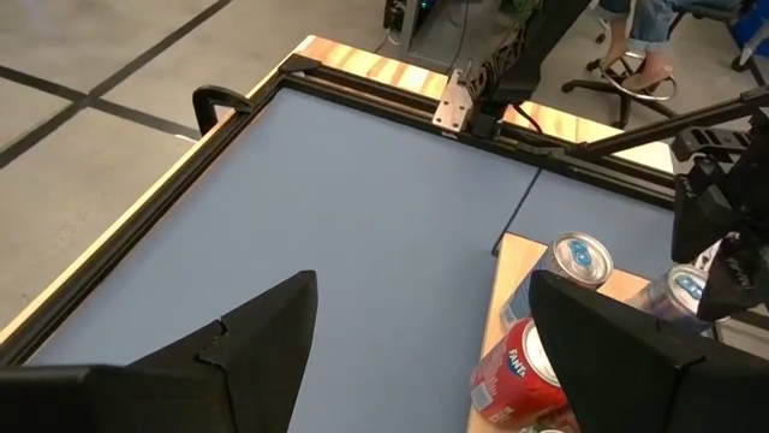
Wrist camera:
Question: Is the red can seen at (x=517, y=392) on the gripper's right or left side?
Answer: Right

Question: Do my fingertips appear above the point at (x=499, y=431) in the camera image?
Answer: Yes

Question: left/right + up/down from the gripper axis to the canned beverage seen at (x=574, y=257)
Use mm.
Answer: Right by 148 millimetres, down by 87 millimetres

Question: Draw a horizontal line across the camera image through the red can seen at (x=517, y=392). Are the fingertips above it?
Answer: Yes

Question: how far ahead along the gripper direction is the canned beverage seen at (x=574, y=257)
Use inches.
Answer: Approximately 8.0 inches

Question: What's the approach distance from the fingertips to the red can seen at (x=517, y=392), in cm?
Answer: Approximately 13.6 centimetres

